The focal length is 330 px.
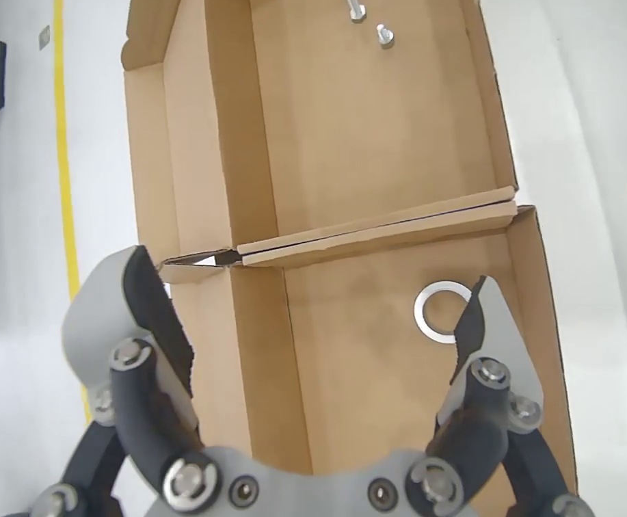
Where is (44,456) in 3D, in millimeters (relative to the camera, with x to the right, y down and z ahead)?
(-1552, 1137, 1751)

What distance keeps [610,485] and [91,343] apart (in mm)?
333

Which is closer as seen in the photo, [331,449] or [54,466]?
[331,449]

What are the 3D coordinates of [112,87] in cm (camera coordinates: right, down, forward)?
(-95.8, -81.3, 152.3)

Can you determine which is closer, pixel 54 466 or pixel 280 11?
pixel 280 11

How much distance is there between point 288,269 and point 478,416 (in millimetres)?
269

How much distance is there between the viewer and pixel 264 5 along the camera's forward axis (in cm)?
35.1

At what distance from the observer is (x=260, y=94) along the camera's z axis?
1.146 feet

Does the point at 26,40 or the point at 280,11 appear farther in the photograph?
the point at 26,40

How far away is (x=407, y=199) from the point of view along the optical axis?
283 millimetres

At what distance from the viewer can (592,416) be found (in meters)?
0.221

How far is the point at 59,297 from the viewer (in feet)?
5.467

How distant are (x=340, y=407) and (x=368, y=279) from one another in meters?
0.126

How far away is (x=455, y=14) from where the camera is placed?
10.42 inches

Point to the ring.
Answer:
(439, 310)

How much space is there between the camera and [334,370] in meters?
0.309

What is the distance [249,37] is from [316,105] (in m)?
0.120

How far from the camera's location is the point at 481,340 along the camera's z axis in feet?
0.305
